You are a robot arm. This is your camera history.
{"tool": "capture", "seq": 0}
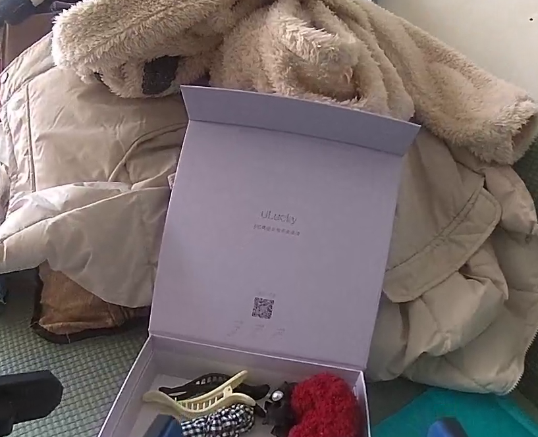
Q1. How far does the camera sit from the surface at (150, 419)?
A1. ~34.6 cm.

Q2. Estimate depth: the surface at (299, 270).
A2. ~39.0 cm.

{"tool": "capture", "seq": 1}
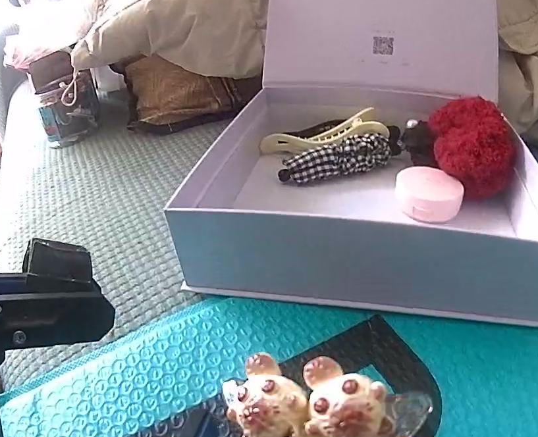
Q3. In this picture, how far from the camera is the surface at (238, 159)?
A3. ~32.1 cm.

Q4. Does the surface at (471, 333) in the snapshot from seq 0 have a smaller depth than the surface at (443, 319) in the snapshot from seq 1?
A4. No.

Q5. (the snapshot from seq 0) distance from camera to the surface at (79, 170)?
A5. ~42.9 cm.

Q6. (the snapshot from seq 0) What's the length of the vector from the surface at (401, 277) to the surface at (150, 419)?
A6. ~30.9 cm.

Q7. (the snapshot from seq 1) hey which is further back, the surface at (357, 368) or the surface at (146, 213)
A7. The surface at (146, 213).

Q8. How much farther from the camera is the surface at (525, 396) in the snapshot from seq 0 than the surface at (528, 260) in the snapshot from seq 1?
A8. 28.5 cm.

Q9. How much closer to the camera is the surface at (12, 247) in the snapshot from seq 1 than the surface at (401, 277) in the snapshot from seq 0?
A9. 10.9 cm.

